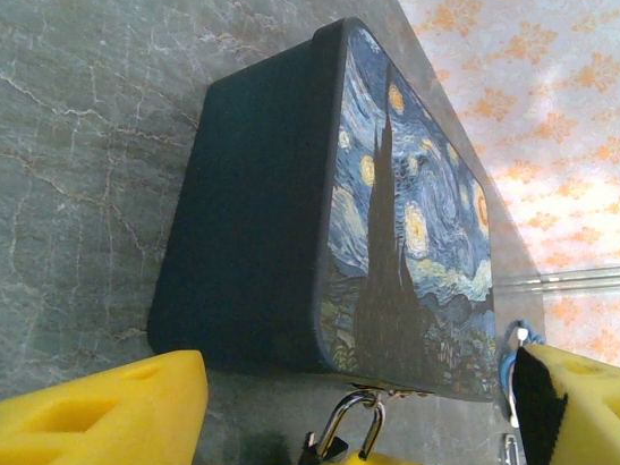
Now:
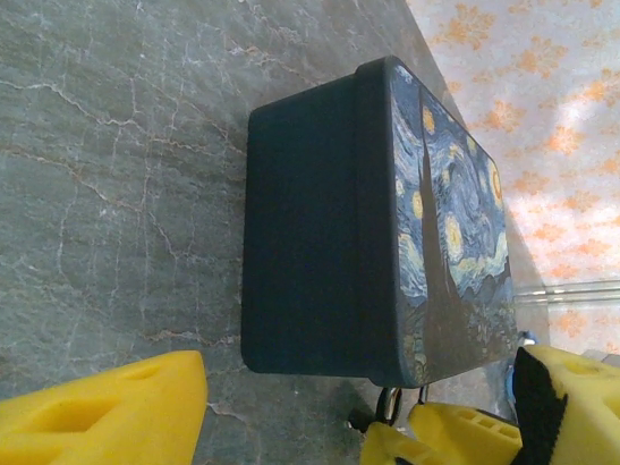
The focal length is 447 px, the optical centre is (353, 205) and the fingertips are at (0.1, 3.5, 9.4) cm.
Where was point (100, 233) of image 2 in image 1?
[58, 228]
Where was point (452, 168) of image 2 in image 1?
[423, 161]
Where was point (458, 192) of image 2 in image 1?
[428, 188]
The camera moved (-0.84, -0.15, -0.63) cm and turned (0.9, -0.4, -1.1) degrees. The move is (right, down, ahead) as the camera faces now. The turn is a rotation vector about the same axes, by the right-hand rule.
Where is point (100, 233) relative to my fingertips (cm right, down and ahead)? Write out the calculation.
In image 1: (58, 228)
Lens distortion: small
Without the rotation = (58, 228) rotated by (-0.9, 0.4, 1.1) degrees = (62, 229)
Parallax in x = 62 − 100 = -38 px
Pixels from centre = 62 − 353 = -291 px
Depth = (focal length × move right − pixels from centre × move ahead) ÷ parallax = (447 × (-0.84) − (-291) × (-0.63)) ÷ (-38) = (-375.48 − 183.33) ÷ (-38) = -558.81 ÷ (-38) = 14.7 cm
Right of the camera = (x − centre x) × depth ÷ focal length = (100 − 353) × 14.7 ÷ 447 = -8.3 cm
Down from the camera = (y − centre y) × depth ÷ focal length = (233 − 205) × 14.7 ÷ 447 = 0.9 cm
From the fingertips = (right, down, depth) − fingertips = (-8.3, 0.9, 14.7) − (0.1, 3.5, 9.4) = (-8.4, -2.6, 5.3) cm
Would closing now pinch that exact spot? no
